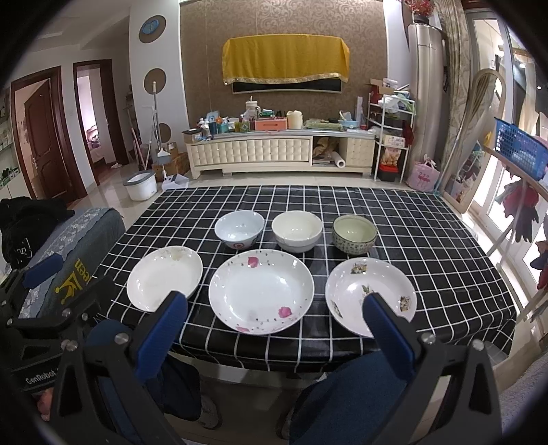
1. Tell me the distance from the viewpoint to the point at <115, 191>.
Around 192.2 centimeters.
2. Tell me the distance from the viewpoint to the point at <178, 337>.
Around 29.5 centimeters.
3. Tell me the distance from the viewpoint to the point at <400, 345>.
Around 6.6 centimeters.
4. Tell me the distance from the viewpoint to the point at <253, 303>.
Around 34.8 centimeters.
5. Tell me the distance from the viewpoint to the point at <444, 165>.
Around 142.0 centimeters.
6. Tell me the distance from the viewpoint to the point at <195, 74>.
Around 151.8 centimeters.
